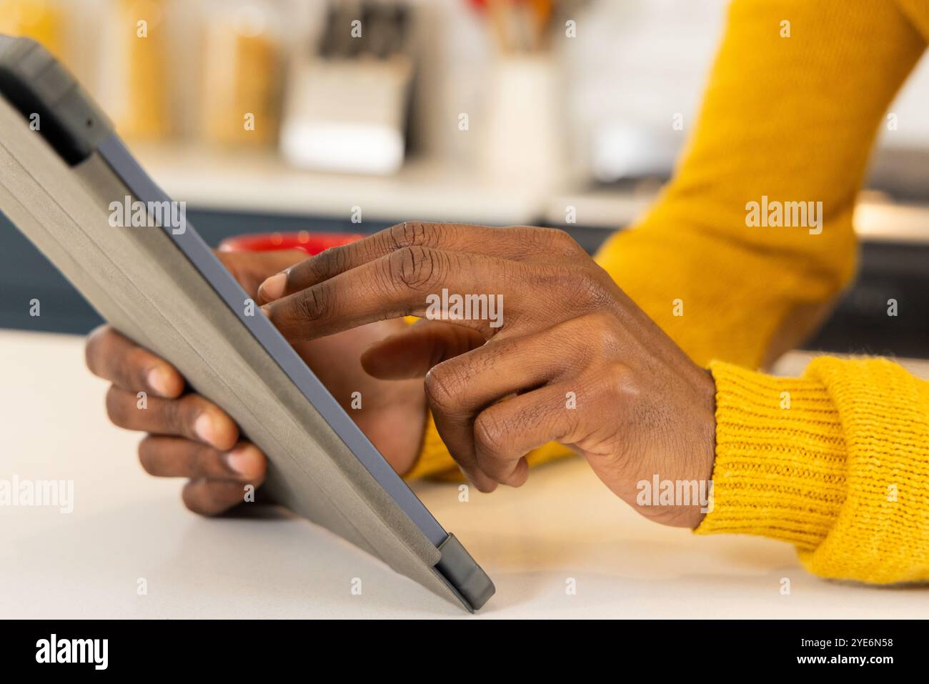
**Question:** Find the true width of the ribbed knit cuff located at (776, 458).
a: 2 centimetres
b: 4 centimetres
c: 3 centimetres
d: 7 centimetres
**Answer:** d

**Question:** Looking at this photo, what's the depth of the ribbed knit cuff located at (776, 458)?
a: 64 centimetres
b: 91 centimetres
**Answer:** a

